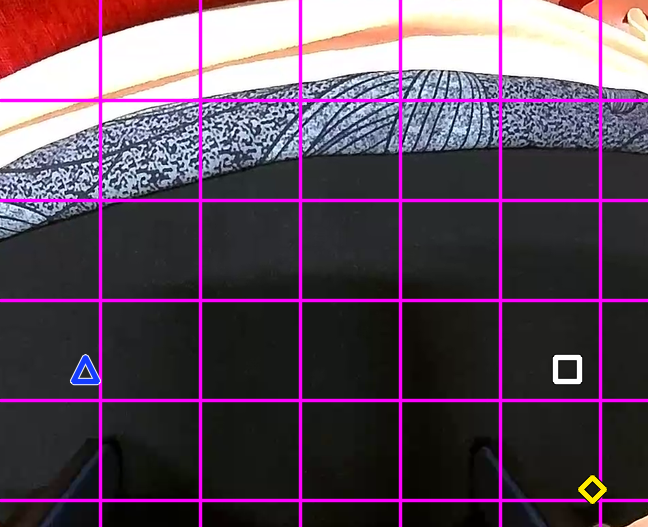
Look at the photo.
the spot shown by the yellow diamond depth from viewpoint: 115 mm.
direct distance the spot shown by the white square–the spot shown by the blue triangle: 176 mm.
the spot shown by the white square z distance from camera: 136 mm.
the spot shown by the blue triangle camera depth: 127 mm.
